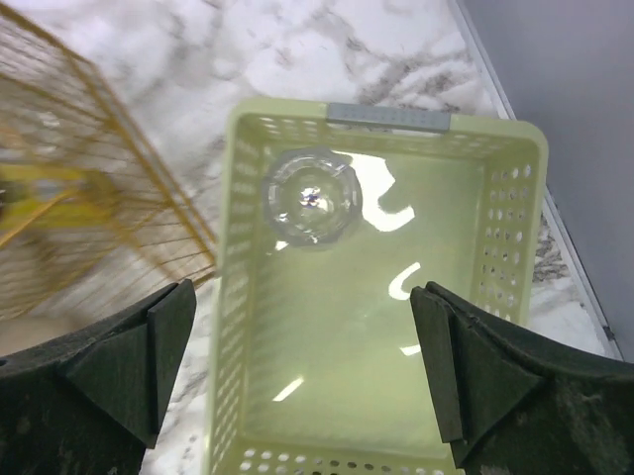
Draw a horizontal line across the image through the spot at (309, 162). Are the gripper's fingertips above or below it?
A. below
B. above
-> A
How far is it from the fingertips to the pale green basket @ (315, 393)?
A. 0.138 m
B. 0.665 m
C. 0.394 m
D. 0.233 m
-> D
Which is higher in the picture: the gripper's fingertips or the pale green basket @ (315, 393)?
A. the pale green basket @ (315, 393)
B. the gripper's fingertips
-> B
